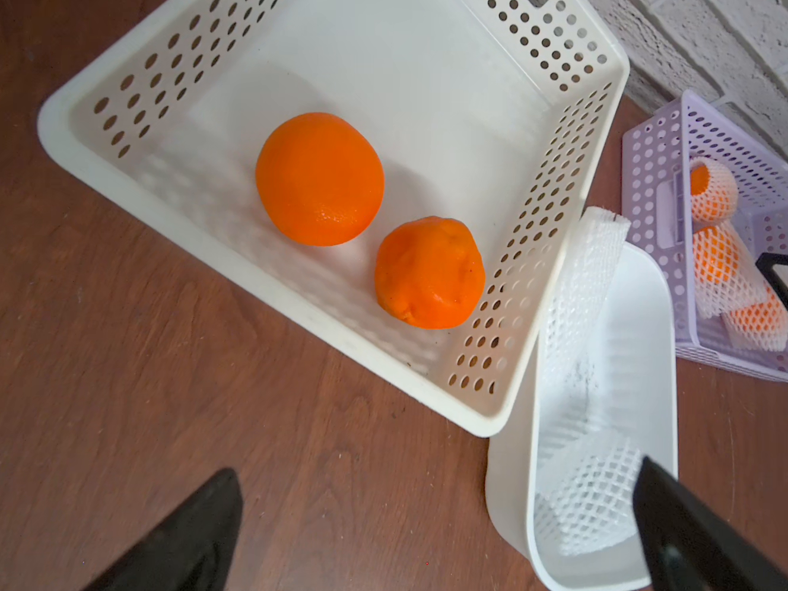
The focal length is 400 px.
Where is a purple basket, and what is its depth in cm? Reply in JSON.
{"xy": [779, 223], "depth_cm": 58.1}
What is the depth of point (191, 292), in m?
0.24
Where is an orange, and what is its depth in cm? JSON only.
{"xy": [321, 181], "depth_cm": 23.5}
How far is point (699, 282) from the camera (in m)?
0.48
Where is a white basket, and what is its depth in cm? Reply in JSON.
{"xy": [349, 15], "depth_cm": 32.3}
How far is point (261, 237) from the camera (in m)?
0.26
